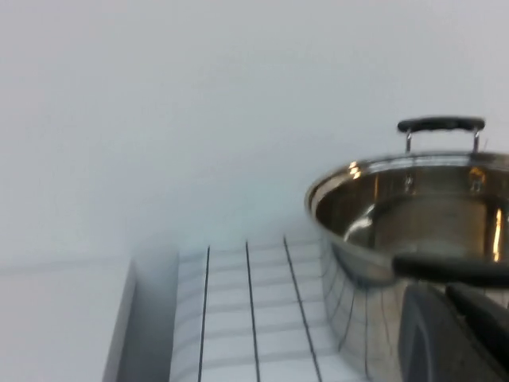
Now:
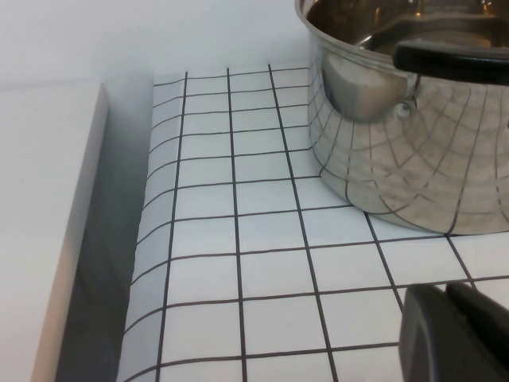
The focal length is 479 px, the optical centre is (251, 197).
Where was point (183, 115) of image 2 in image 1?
[206, 290]
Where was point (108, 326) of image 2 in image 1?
out of view
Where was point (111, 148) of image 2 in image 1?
[137, 318]
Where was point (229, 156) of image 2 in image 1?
[250, 328]
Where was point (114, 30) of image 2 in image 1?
[145, 214]
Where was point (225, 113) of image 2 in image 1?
[245, 284]
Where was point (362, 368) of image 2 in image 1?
out of view
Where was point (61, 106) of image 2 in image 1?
[94, 283]
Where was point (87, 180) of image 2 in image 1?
[115, 357]
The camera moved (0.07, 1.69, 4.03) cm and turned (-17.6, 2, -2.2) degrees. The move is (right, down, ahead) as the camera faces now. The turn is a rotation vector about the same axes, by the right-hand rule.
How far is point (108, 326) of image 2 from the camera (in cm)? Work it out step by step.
Same point in image 1: out of view, so can't triangulate
Depth by eye ≈ 68.5 cm
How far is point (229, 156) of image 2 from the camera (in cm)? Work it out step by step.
Same point in image 1: (250, 328)
Lens distortion: small
Without the rotation = (250, 328) rotated by (17.6, -2, 2.2) degrees = (231, 177)
Disparity in y = 177 - 156 = 21 px
Pixels from centre = 177 - 197 = -20 px
Depth = (focal length × move down - pixels from centre × move ahead) / disparity = (479 × 1.69 - (-20) × 4.03) / 21 = (809.51 - (-80.6)) / 21 = 890.11 / 21 = 42.4 cm
